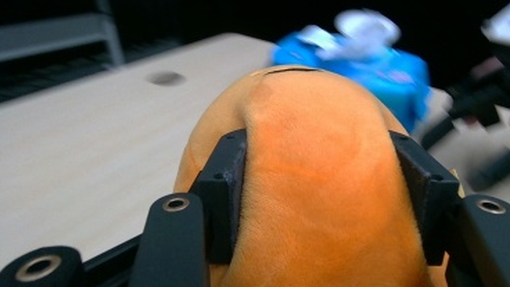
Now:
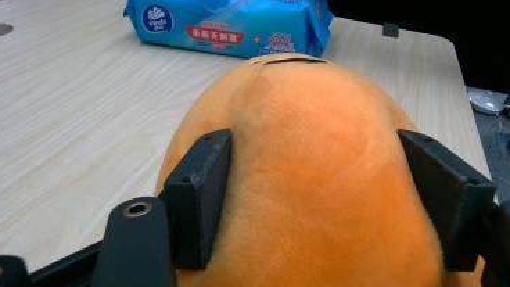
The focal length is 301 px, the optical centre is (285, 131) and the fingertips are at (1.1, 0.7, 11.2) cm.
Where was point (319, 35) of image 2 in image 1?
[419, 113]
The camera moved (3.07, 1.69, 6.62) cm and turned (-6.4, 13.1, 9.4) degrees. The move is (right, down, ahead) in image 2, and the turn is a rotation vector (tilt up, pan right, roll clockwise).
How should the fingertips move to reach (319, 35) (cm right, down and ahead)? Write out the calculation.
In image 1: (419, 113)
Lens distortion: small
With the camera's turn undone = (419, 113) rotated by (6.4, -13.1, -9.4) degrees = (338, 66)
Parallax in y = 66 - 35 = 31 px
Pixels from centre = 66 - 131 = -65 px
Depth = (focal length * move down - pixels from centre * move ahead) / parallax = (301 * 1.69 - (-65) * 6.62) / 31 = (508.69 - (-430.3)) / 31 = 938.99 / 31 = 30.3 cm
Right of the camera = (x - centre x) * depth / focal length = (319 - 285) * 30.3 / 301 = 3.4 cm
Down from the camera = (y - centre y) * depth / focal length = (35 - 131) * 30.3 / 301 = -9.7 cm
From the fingertips = (right, down, depth) - fingertips = (3.4, -9.7, 30.3) - (1.1, 0.7, 11.2) = (2.3, -10.4, 19.1) cm
If I closed now, would that point be between the fingertips? no
